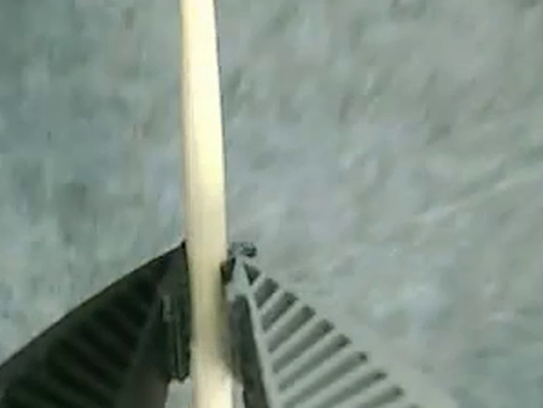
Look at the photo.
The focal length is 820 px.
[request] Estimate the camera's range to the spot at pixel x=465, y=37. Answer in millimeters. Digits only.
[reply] 170
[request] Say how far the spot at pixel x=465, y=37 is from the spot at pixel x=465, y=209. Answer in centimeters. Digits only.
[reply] 3.5
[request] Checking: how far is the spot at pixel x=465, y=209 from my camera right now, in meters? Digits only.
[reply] 0.173
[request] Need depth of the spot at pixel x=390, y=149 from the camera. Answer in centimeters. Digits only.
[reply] 17.0
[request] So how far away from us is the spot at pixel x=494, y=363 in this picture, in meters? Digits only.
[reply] 0.176
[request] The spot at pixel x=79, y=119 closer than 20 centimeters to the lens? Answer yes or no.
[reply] yes
